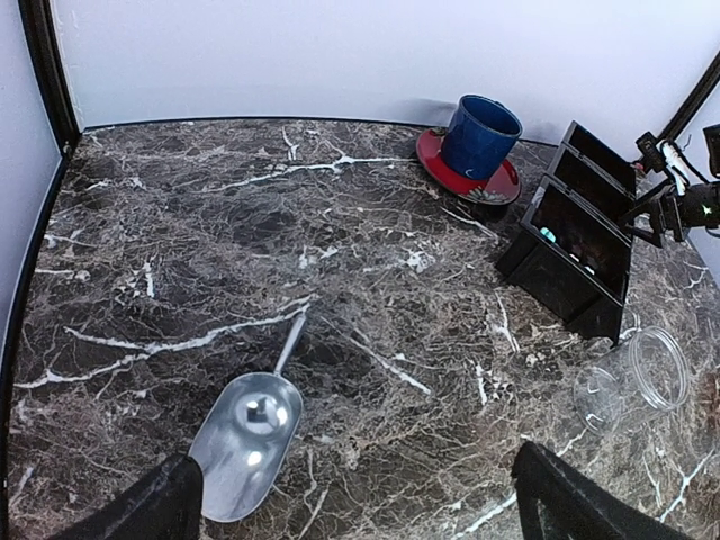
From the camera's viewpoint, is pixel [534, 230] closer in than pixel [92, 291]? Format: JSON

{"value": false}

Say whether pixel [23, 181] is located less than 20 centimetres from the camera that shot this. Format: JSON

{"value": false}

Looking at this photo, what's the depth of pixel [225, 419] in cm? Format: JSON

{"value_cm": 22.6}

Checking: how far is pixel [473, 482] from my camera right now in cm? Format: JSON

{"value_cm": 27.9}

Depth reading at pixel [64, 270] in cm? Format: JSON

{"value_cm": 30.4}

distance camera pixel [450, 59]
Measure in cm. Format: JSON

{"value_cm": 48.9}

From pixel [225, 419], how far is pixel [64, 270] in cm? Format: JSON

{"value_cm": 23.3}

